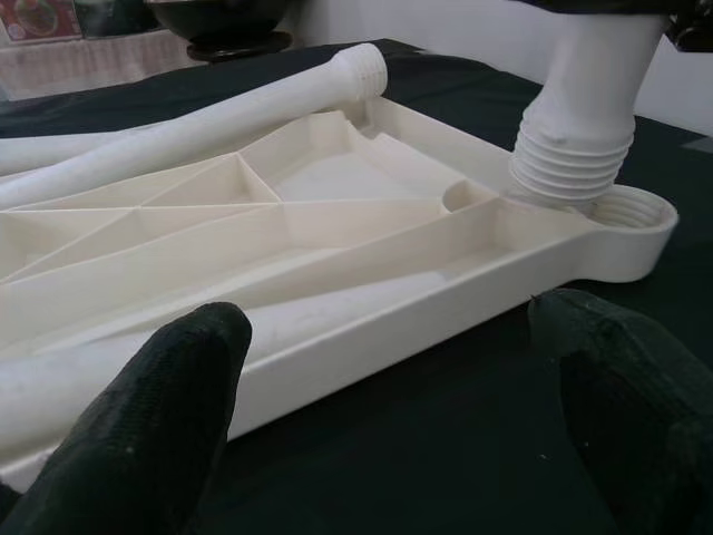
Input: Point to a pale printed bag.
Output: This image doesn't seem to have a pale printed bag in it.
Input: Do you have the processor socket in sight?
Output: no
Input: Check whether the camera can see an open round socket.
Output: yes
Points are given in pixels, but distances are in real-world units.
Input: Now find how far the spot at pixel [458, 281] is from the spot at pixel [324, 332].
Output: 6.3 centimetres
